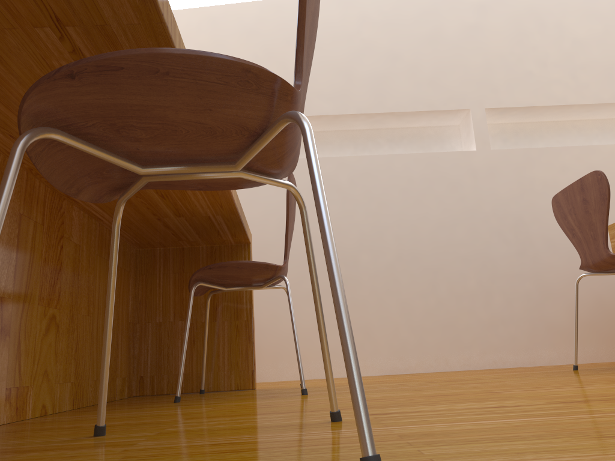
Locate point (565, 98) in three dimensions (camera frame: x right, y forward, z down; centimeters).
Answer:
(152, 313, -78)

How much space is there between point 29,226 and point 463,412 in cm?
103

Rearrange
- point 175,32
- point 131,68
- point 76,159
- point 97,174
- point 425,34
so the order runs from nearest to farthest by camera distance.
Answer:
1. point 131,68
2. point 76,159
3. point 97,174
4. point 175,32
5. point 425,34

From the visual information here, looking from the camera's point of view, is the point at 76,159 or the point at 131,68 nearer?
the point at 131,68

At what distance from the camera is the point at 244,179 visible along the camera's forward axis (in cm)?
77

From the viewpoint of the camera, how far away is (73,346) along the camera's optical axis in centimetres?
146

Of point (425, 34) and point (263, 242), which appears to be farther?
point (425, 34)

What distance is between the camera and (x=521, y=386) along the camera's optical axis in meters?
1.33

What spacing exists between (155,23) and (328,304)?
221cm

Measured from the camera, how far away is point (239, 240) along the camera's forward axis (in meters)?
2.05

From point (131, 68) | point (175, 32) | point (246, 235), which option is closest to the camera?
point (131, 68)

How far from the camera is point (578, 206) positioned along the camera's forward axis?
199 centimetres

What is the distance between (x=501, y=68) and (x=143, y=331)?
2.51 meters

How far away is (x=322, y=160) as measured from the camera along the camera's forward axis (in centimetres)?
301

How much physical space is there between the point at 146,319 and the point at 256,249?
95 centimetres

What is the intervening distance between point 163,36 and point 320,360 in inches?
87.1

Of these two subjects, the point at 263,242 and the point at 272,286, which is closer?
the point at 272,286

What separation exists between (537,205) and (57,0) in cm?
280

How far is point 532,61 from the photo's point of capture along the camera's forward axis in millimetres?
3189

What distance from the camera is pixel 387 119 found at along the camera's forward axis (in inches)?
125

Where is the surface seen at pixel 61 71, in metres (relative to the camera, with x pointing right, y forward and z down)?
(-0.24, 0.53, -0.16)

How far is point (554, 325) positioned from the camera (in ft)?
9.24

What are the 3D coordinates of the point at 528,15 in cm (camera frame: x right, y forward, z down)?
(135, 327, -132)
